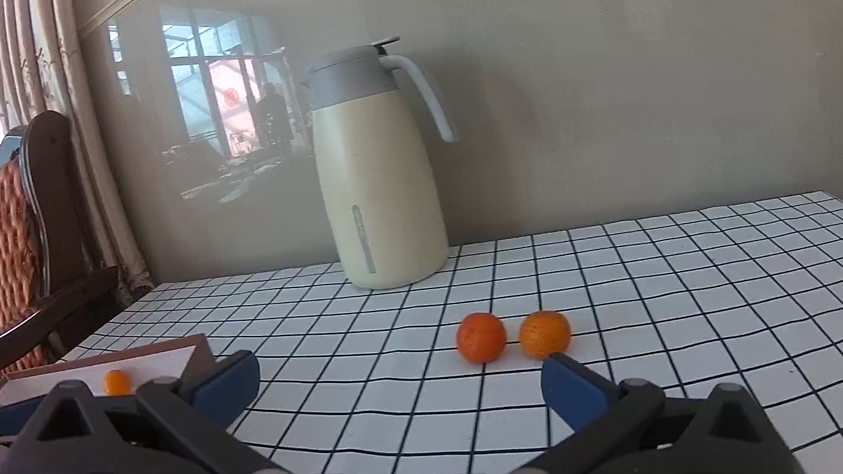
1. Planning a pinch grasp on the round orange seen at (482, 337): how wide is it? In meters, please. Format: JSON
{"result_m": 0.037}
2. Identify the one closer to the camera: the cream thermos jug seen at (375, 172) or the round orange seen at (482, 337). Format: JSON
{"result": "round orange"}
